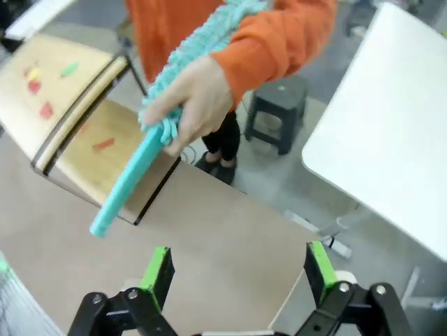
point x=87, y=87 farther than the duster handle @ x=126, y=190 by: 8 cm.
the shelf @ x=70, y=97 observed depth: 36 cm.
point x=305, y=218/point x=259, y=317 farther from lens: Point x=305, y=218.
